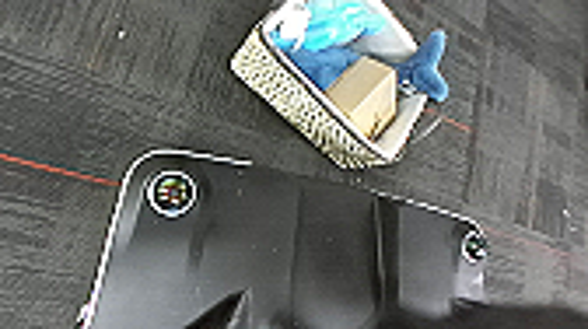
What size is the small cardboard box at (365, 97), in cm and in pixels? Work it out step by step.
Physical span ≈ 12.9 cm
Edge pixels: (347, 116), (391, 71)
Span in the image = √((391 − 347)² + (116 − 71)²) = 63 px
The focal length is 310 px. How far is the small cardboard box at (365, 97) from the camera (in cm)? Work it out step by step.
Depth = focal length × physical span / span in the image = 310 × 12.9 / 63 = 63.5 cm
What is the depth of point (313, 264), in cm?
46.1
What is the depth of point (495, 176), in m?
1.080
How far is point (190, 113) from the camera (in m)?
0.668
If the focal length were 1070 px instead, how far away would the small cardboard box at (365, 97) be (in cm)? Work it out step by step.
Depth = focal length × physical span / span in the image = 1070 × 12.9 / 63 = 219.1 cm
